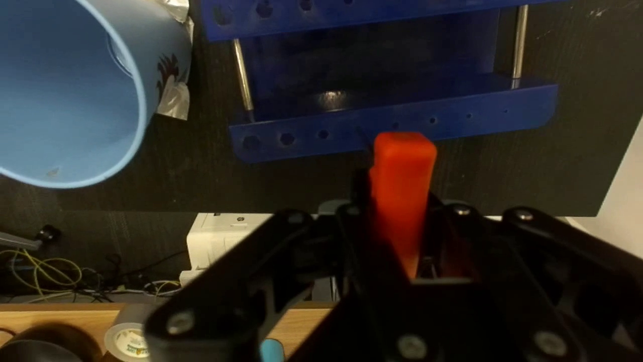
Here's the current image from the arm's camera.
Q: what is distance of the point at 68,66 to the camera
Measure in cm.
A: Around 22.5 centimetres
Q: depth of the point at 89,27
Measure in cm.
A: Around 23.6 centimetres
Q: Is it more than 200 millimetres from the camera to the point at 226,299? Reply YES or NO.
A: NO
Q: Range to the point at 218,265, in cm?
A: Around 9.8 centimetres
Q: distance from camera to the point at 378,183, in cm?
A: Around 13.6 centimetres
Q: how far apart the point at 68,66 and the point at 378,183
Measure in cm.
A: Around 20.9 centimetres
